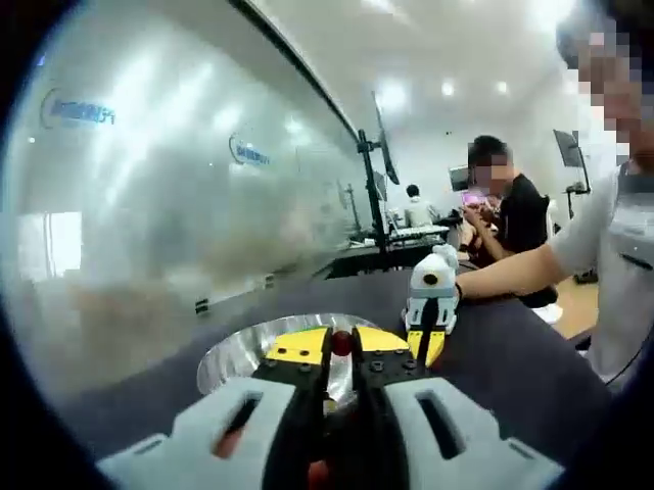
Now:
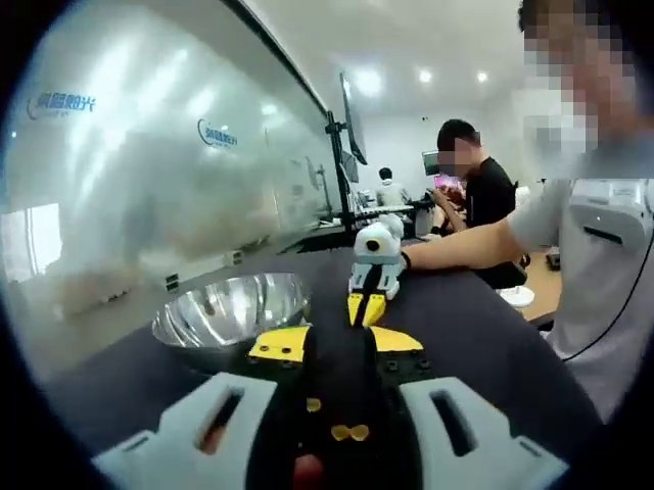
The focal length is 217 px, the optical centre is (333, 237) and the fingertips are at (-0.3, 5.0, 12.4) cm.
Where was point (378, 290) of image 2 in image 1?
[438, 326]
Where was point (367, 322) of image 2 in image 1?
[429, 360]
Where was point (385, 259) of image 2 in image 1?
[442, 292]
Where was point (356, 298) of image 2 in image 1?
[415, 336]
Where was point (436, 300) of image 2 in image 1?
[489, 331]
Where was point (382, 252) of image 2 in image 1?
[439, 285]
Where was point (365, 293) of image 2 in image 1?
[424, 330]
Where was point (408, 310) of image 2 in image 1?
[463, 343]
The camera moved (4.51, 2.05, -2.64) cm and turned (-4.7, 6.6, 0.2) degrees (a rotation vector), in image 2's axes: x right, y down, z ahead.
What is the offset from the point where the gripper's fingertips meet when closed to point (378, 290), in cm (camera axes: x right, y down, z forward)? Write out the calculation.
In image 1: (438, 326)
Lens distortion: too large to triangulate
Depth ≈ 33.1 cm
Right of the camera ≈ 7.1 cm
Down from the camera ≈ 8.3 cm
Offset = (right, down, depth) - fingertips = (7.1, 8.3, 33.1) - (-0.3, 5.0, 12.4) = (7.4, 3.3, 20.7) cm
If I closed now, would that point be between the fingertips? no
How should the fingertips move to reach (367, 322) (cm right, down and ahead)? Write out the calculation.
In image 1: (429, 360)
Lens distortion: too large to triangulate
Depth ≈ 29.0 cm
Right of the camera ≈ 4.8 cm
Down from the camera ≈ 12.0 cm
Offset = (right, down, depth) - fingertips = (4.8, 12.0, 29.0) - (-0.3, 5.0, 12.4) = (5.1, 7.0, 16.6) cm
If I closed now, would that point be between the fingertips? no
